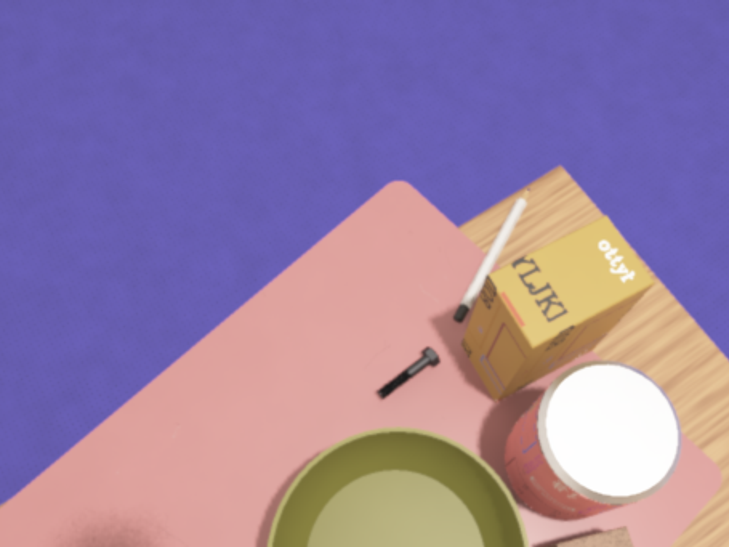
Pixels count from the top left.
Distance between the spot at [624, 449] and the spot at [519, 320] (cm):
8.3
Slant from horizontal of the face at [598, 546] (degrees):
0
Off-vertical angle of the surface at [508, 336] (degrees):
0
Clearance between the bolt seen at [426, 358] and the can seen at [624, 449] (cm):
6.3
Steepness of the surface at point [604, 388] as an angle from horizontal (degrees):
0
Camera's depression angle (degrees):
67
